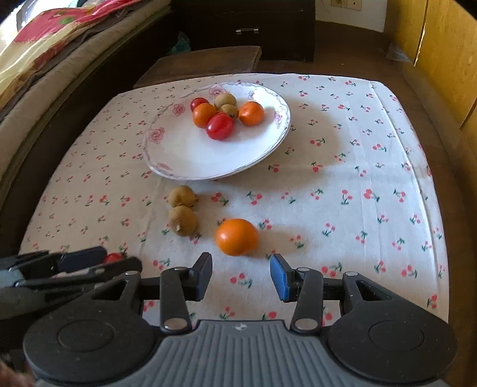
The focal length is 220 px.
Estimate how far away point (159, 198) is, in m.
0.25
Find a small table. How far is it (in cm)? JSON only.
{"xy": [373, 185], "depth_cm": 21.0}
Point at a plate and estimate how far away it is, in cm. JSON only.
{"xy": [191, 158], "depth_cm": 26.3}
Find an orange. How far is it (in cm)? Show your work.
Pixel: (236, 237)
Opposite edges: (214, 237), (259, 237)
Size in the image = 259 - 214 = 45 px
Real size ≈ 3.8 cm
Distance = focal length × real size / size in the image = 220 × 3.8 / 45 = 18.6 cm
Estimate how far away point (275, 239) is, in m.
0.20
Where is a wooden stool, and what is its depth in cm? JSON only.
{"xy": [203, 61], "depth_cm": 41.7}
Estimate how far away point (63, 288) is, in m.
0.09
